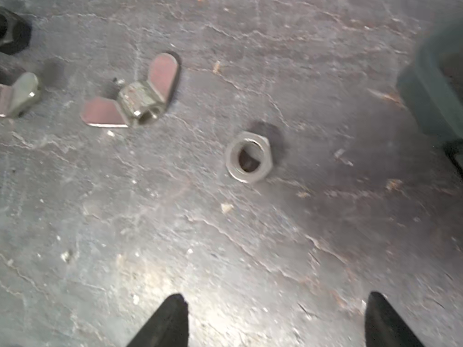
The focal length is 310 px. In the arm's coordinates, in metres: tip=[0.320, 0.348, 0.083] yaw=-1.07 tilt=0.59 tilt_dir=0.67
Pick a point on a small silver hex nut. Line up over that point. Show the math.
Small silver hex nut: at (249, 155)
Spot straight below the gripper: (285, 258)
Error right in the image ≈ -0.018 m
Error up in the image ≈ 0.050 m
Image right, in the arm's axes = (cos(yaw), sin(yaw)) = (cos(-1.07), sin(-1.07)) = (0.480, -0.877)
Image up, in the arm's axes = (-sin(yaw), cos(yaw)) = (0.877, 0.480)
Move = error right × image right + error up × image up = -0.018 × (0.480, -0.877) + 0.050 × (0.877, 0.480) = (0.035, 0.040) m
Goal = tip + move = (0.320, 0.348) + (0.035, 0.040) = (0.355, 0.388) m
Distance to move = √(0.035² + 0.040²) = 0.053 m
Lined up to begin with (within 0.02 m)? 0.053 ≥ 0.02, so no
